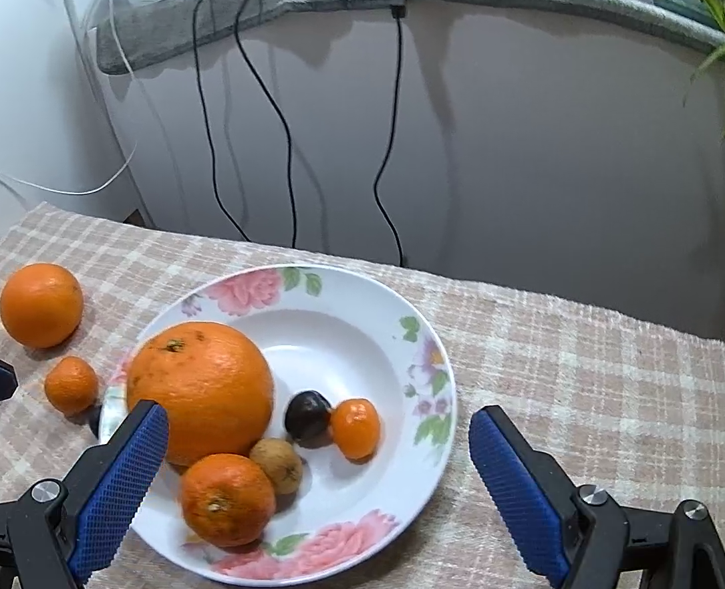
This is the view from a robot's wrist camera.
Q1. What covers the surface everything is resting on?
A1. A checked beige and white cloth

Q2. How far into the scene is the surface at x=205, y=299, counting from the camera in cm? A rough figure will do. Reply in plain English.
A2. 24 cm, roughly.

Q3. From where this photo was taken, how far away is the surface at x=629, y=200 in cm? A rough figure will do. Reply in plain English.
A3. 35 cm from the camera.

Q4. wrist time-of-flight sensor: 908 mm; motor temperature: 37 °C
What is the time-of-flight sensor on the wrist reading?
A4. The wrist time-of-flight sensor reads 908 mm.

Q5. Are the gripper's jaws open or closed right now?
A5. The gripper's jaws are open, with a wide gap between them.

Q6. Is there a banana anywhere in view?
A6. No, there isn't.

Q7. Between the dark fruit @ x=308, y=417 and the flowered white plate @ x=353, y=288, which is further from where the shot was taken? Reply in plain English.
A7. The flowered white plate is farther.

Q8. Checking: how far is the small mandarin @ x=71, y=385 from my camera right now in cm? A rough figure will do. Reply in plain English.
A8. Its depth is about 20 cm.

